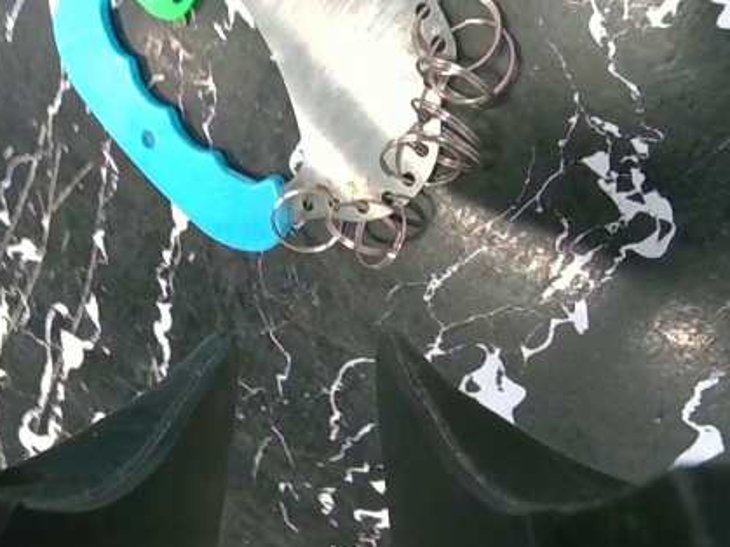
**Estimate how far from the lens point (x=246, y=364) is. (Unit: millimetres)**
Around 256 mm.

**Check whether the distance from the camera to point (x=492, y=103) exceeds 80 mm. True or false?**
True.

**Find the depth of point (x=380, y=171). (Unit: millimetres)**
Around 202 mm.

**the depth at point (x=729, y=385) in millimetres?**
Around 184 mm.

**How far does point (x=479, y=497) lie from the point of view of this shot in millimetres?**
Around 63 mm.

